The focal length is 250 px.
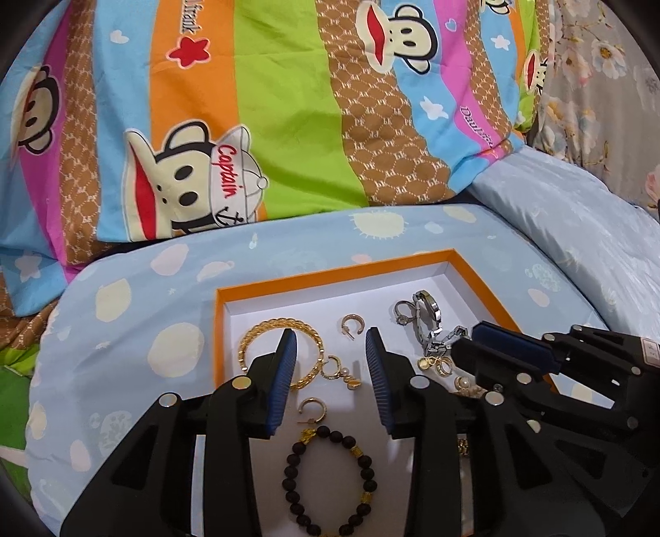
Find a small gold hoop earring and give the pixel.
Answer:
(312, 408)

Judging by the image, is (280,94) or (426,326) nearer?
(426,326)

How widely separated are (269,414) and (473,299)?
19.2 cm

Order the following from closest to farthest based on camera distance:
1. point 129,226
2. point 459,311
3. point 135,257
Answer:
point 459,311 → point 135,257 → point 129,226

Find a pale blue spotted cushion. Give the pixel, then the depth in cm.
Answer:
[123, 329], 16.6 cm

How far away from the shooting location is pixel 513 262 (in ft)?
0.828

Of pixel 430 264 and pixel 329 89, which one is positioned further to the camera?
pixel 329 89

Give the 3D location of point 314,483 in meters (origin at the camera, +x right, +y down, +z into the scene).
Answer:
(-0.009, 0.121, 0.105)

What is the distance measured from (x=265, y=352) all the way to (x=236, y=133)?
288 mm

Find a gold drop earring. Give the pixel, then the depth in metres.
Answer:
[340,371], 0.159 metres

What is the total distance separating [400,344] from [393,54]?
19.87 inches

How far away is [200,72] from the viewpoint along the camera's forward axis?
248 mm

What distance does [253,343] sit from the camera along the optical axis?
172mm

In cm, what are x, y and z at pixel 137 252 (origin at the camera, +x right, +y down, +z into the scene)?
(-23.7, -1.9, 24.6)

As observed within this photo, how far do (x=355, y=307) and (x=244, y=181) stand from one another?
0.234 m

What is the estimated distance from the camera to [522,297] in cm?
21.0

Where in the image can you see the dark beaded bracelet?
[331,478]

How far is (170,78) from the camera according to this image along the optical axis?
22.8cm

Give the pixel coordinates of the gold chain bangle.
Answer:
(264, 329)

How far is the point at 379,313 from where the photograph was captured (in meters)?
0.197

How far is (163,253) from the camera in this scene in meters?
0.237

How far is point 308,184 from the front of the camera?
0.341 meters

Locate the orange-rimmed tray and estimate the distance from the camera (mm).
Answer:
[477, 286], 190 mm
